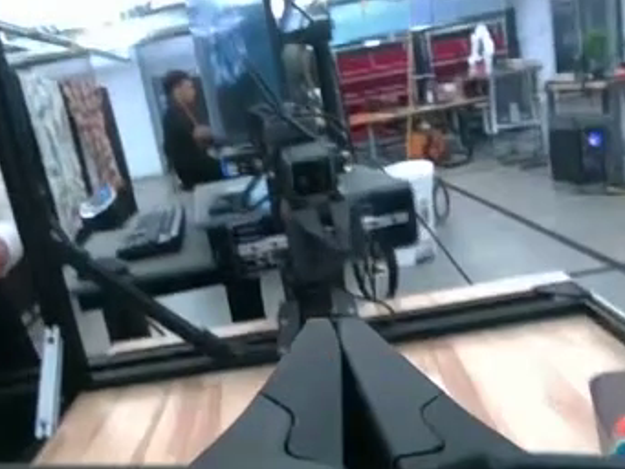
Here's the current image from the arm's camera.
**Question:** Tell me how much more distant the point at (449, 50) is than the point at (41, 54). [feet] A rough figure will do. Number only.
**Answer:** 3

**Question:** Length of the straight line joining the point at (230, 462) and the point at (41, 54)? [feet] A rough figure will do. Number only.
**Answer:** 17

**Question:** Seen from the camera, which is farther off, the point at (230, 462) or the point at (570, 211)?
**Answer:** point at (570, 211)

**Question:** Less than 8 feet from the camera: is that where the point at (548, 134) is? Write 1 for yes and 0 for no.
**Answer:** 0

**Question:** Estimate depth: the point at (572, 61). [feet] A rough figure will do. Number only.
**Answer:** 18

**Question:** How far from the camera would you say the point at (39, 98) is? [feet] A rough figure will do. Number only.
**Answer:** 16

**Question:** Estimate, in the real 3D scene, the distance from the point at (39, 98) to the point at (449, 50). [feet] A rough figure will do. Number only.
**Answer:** 12

